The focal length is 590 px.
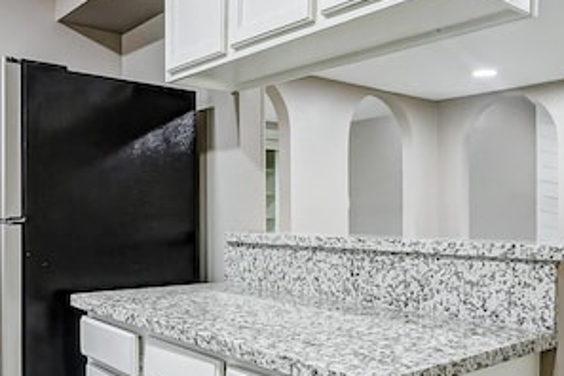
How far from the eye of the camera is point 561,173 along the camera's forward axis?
4.47m

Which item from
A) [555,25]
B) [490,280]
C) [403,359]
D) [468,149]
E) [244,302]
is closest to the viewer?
[403,359]

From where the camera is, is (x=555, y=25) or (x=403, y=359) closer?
(x=403, y=359)

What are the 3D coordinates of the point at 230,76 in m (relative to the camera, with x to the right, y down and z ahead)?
(-0.18, -0.39, 2.13)

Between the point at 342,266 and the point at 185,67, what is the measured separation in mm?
850

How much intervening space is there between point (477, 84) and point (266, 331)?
4.11 meters

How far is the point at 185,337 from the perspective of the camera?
134 centimetres

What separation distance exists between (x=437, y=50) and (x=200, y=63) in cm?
235

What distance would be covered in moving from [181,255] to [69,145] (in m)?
0.59

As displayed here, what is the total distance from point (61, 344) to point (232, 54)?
1104mm

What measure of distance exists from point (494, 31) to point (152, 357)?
9.08 feet

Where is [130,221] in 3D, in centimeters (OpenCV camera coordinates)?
(-55, 13, 211)

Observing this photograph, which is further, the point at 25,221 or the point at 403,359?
the point at 25,221

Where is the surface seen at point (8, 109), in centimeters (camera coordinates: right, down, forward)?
(-86, -24, 185)

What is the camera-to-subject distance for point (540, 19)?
3.27 metres

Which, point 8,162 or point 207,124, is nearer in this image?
point 8,162

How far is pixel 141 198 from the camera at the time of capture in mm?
2142

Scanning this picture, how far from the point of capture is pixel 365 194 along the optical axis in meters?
7.16

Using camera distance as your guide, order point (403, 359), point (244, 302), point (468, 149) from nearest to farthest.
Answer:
point (403, 359)
point (244, 302)
point (468, 149)

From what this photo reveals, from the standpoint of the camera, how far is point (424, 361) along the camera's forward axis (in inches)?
40.0

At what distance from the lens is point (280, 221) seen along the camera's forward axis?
13.0ft

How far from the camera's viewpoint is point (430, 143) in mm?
5593

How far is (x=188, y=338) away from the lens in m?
1.33
